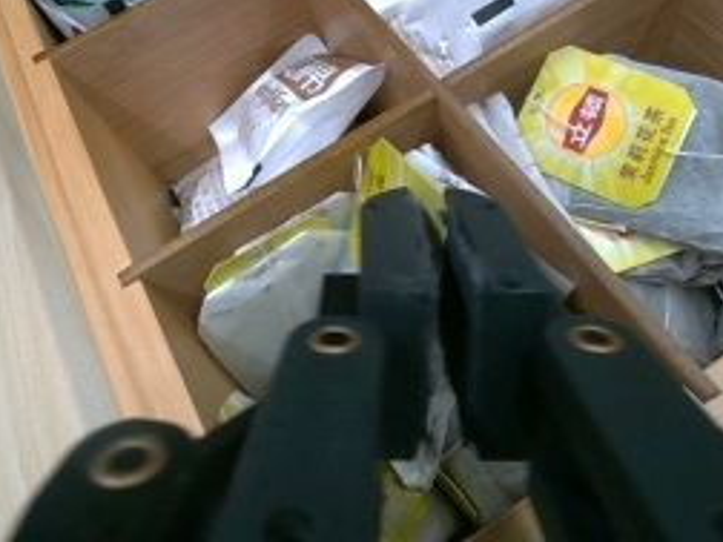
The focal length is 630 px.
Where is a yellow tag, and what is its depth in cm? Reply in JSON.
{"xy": [606, 116], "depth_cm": 12.9}
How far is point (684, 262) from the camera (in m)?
0.13
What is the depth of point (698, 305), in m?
0.13
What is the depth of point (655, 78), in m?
0.13
